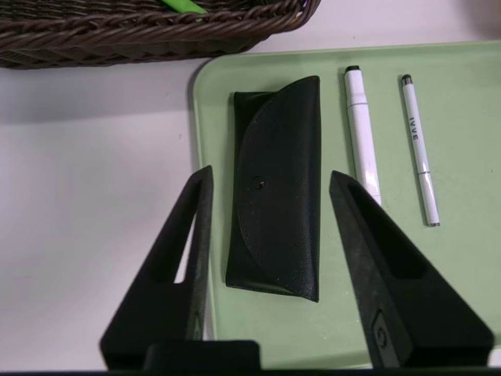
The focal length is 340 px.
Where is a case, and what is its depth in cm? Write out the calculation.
Position in the image: (277, 188)
Endpoints: (272, 293), (276, 91)
Size in pixels = sqrt((276 - 272)^2 + (293 - 91)^2) = 202 px
Physical size: about 15.6 cm
Distance = focal length * physical size / size in pixels = 340 * 15.6 / 202 = 26.3 cm
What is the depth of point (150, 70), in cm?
29.9
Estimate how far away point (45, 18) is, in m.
0.293
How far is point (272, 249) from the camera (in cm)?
24.6
